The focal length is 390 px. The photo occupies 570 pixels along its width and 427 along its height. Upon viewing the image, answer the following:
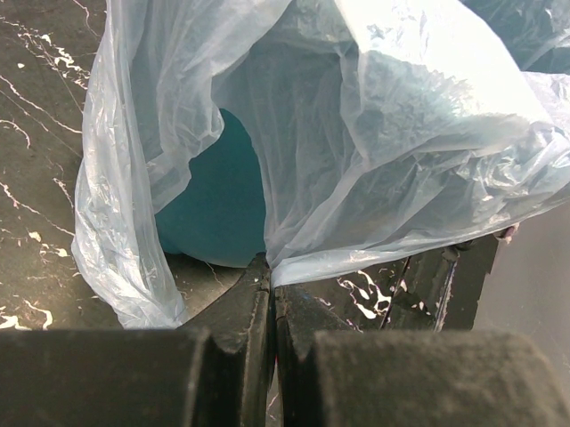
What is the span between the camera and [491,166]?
9.3 centimetres

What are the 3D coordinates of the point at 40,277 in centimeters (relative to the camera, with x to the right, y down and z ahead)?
(-17.7, 4.7, 27.3)

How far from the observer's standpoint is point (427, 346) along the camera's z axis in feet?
0.108

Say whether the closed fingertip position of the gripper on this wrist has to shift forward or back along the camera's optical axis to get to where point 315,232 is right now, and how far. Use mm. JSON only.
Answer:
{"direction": "back", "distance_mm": 38}

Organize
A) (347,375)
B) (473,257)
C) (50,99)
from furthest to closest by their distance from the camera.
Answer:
(473,257), (50,99), (347,375)

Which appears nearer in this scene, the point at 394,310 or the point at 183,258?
the point at 183,258

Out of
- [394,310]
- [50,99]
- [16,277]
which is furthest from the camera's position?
[394,310]

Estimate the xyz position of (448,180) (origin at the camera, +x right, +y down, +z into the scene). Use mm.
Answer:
(39, -8, 93)

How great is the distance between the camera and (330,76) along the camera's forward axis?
9.5 centimetres

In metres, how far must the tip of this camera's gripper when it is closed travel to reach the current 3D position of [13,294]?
0.219

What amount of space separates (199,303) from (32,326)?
12.1cm

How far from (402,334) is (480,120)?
0.214 ft

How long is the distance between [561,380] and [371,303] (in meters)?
0.345

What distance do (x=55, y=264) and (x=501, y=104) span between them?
11.79 inches

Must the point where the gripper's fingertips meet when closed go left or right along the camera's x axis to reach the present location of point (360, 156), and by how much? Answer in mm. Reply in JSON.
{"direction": "right", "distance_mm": 24}

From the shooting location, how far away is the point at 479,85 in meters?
0.082

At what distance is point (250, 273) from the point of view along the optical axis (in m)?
0.119

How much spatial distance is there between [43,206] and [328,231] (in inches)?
10.42

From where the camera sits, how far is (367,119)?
88 mm

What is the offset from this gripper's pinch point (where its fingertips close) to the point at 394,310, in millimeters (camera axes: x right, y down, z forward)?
(127, 88, 278)

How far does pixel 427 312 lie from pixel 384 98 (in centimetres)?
41.8

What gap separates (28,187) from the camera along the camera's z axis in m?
0.287

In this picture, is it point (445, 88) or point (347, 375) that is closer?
point (347, 375)

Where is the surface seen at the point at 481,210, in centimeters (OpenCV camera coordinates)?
(4.9, -0.1, 9.6)

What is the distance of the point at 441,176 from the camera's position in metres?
0.094

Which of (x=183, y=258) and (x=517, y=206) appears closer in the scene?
(x=517, y=206)

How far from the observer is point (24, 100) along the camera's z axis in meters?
0.305
